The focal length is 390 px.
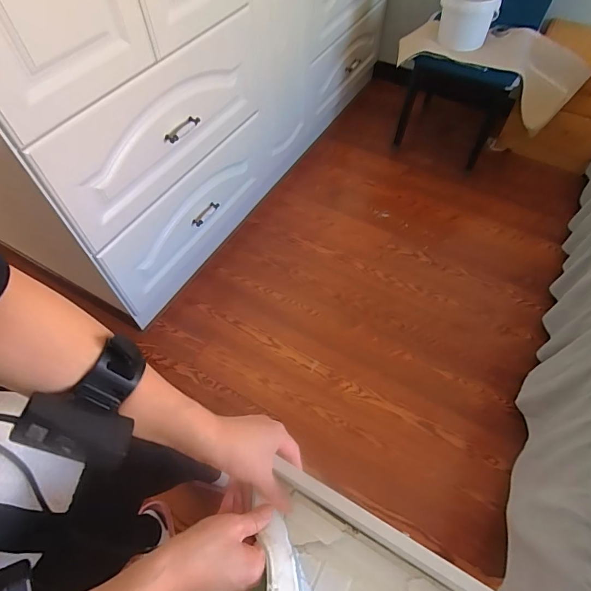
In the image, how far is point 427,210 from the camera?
1657 millimetres

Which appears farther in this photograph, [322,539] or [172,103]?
[172,103]

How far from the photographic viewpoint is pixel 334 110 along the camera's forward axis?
74.43 inches

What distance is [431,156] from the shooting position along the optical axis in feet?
6.194

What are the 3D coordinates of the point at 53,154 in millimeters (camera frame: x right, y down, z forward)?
(-482, -282, 785)

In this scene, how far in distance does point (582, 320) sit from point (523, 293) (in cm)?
33.9

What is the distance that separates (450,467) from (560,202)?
1.290 meters

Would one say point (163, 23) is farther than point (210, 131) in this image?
No

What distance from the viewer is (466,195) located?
172.2 centimetres

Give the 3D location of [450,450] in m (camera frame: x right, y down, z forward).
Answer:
(0.454, 0.453, 1.115)

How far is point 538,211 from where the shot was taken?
1679 mm

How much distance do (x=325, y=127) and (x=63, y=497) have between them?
1.837 m

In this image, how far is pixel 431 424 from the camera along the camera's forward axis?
1159mm

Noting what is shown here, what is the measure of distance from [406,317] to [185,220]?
0.814 meters

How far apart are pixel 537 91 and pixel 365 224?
0.848m

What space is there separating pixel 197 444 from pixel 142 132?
0.871m

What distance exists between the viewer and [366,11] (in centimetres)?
173.4

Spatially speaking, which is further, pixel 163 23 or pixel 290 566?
pixel 163 23

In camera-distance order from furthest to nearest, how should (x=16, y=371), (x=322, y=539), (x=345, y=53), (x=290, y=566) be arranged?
(x=345, y=53)
(x=322, y=539)
(x=290, y=566)
(x=16, y=371)

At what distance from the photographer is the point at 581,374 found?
0.933 meters

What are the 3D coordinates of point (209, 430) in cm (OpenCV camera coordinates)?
(-7.3, 11.6, 33.0)

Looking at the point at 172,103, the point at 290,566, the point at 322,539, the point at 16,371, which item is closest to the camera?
the point at 16,371

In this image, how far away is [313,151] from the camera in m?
1.861
